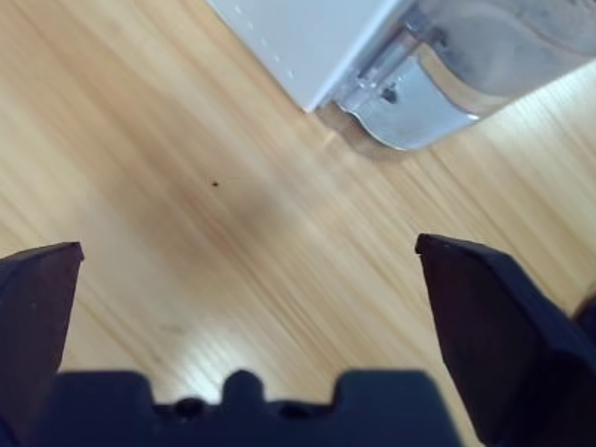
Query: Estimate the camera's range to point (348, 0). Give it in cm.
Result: 20.0 cm
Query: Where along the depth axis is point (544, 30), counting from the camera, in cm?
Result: 16.3 cm
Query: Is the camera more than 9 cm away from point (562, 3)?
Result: yes
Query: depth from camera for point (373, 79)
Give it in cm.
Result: 23.4 cm
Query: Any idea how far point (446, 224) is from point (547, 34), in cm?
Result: 16.1 cm
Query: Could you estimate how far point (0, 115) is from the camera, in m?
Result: 0.241 m
